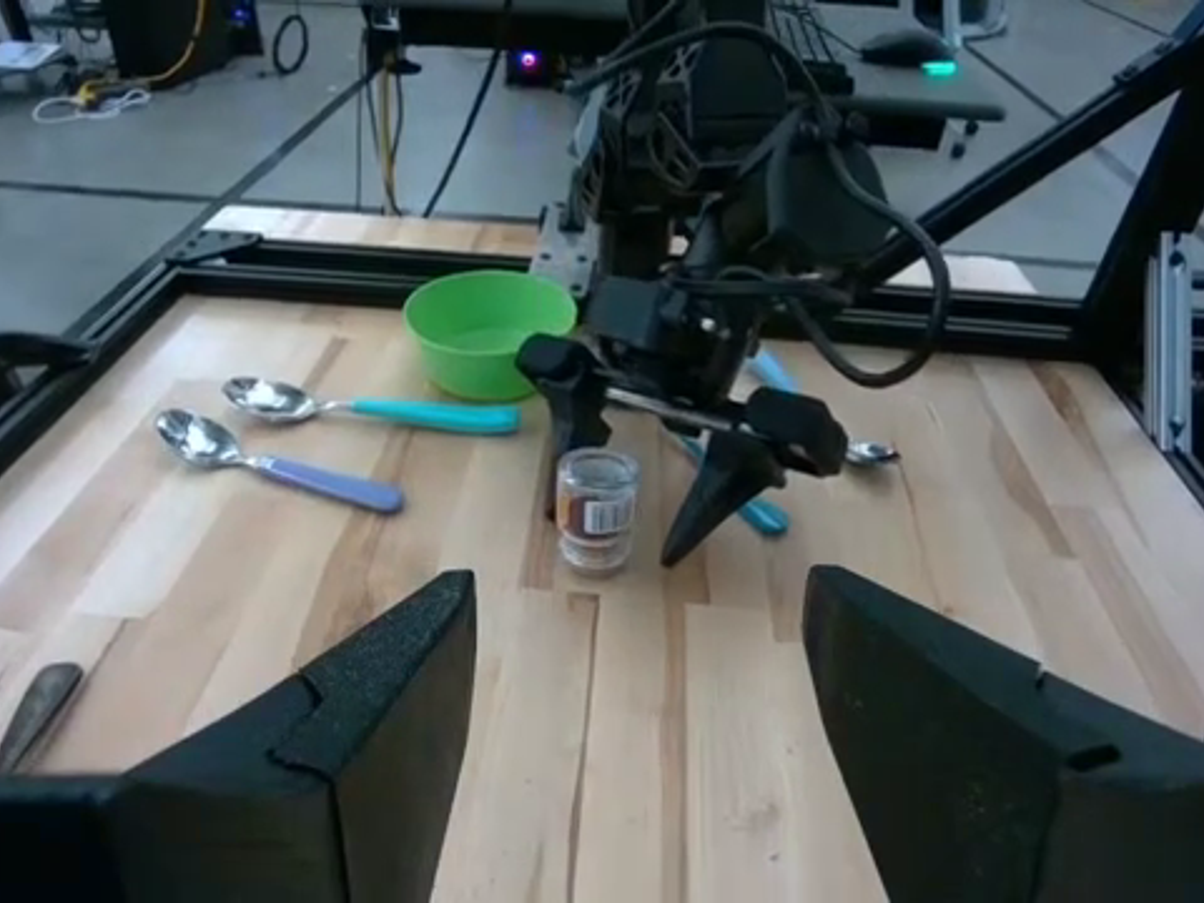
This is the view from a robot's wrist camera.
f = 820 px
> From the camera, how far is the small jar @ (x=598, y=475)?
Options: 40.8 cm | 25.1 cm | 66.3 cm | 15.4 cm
40.8 cm
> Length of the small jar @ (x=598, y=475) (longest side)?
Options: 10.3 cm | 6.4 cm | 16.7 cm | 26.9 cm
6.4 cm
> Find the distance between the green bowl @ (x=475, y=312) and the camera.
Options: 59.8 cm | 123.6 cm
59.8 cm
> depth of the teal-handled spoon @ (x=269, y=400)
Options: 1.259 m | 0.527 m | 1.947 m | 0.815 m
0.527 m
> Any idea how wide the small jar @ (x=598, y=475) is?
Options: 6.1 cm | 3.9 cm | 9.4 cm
3.9 cm
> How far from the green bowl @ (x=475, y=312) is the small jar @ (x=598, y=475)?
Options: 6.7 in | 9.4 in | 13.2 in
9.4 in
